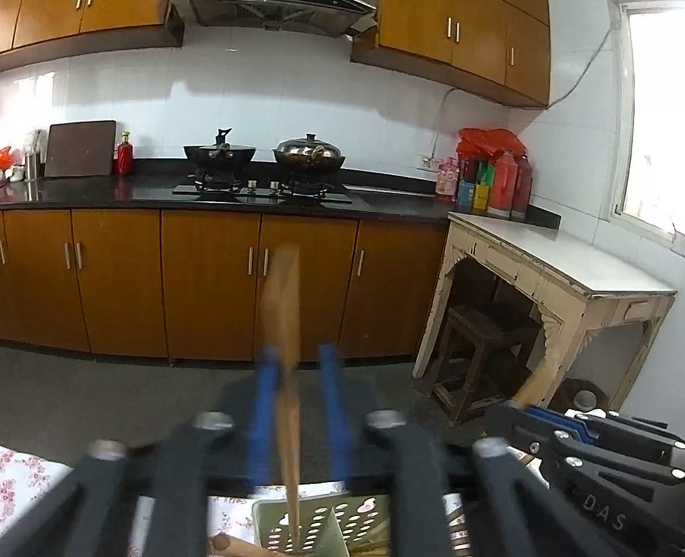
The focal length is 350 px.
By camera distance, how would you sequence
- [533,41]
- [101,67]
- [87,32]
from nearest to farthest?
[87,32] < [101,67] < [533,41]

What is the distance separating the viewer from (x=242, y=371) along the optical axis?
1.47 meters

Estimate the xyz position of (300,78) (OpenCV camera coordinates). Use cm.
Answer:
(-18.9, -101.6, 155.7)

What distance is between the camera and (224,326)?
1373 mm

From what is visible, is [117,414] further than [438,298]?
No

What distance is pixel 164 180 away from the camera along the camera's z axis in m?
1.39

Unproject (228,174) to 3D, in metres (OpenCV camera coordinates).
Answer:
(-0.467, -0.436, 1.352)

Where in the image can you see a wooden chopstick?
[279, 296]

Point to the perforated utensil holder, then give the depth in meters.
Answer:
(339, 517), 0.249 meters

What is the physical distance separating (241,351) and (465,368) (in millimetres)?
1073

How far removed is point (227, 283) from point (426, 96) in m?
1.49

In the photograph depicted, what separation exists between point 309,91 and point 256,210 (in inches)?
32.30

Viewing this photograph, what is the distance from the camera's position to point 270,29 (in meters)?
1.41

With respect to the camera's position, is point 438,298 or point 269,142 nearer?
point 438,298

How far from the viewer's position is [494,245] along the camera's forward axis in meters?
1.12

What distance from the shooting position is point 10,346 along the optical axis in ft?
3.64

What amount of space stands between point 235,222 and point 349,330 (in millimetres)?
692

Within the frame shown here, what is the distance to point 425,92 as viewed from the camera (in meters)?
1.76

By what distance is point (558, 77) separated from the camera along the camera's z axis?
1.47 m
